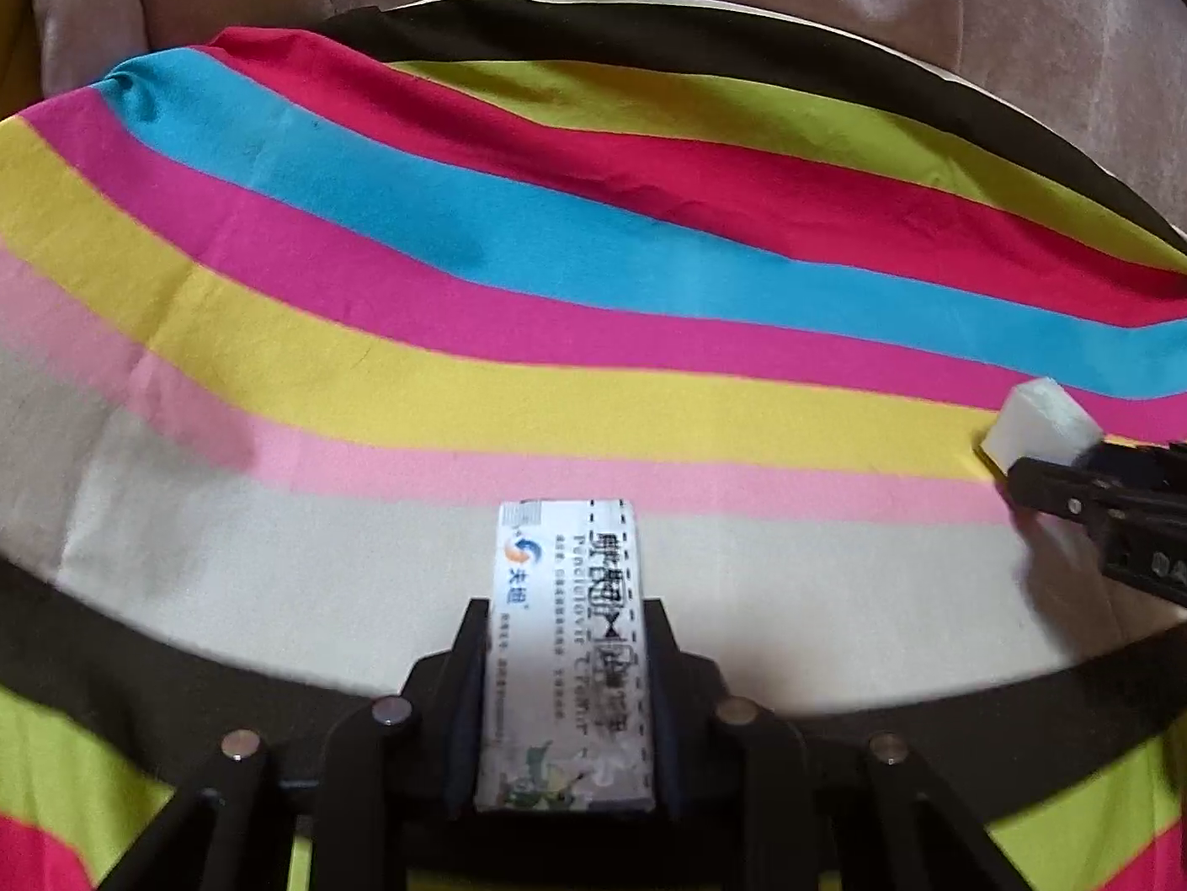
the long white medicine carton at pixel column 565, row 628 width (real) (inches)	1.3
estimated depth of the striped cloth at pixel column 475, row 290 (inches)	7.8
